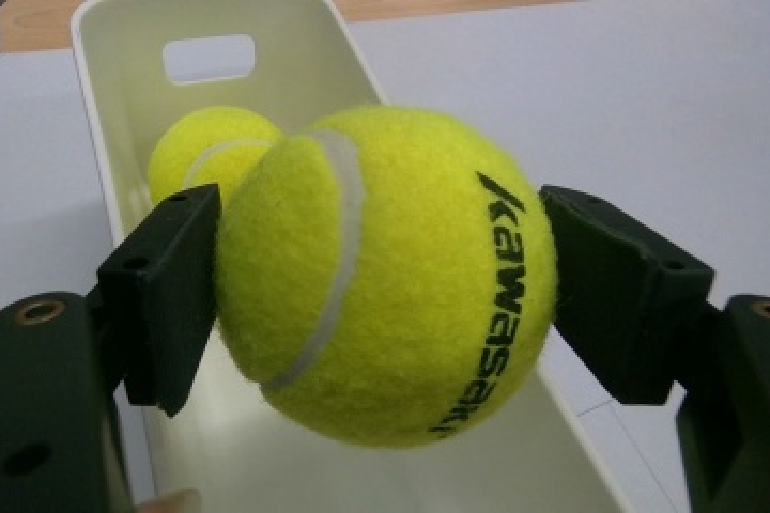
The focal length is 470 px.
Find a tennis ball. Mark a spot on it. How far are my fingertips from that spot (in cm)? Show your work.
Where the fingertips would meet: pixel (369, 236), depth ≈ 10.8 cm
Tennis ball: pixel (388, 253), depth ≈ 7.7 cm
Forward = object depth − fingertip depth = 7.7 − 10.8 = -3.1 cm
Right of the fingertips ≈ 0.2 cm
Down from the fingertips ≈ 0.4 cm
Total distance = √(forward² + right² + down²) = √((-3.1)² + 0.2² + 0.4²) = 3.1 cm
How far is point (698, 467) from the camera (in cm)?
6.9
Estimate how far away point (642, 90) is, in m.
0.358
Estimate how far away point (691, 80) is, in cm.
37.6
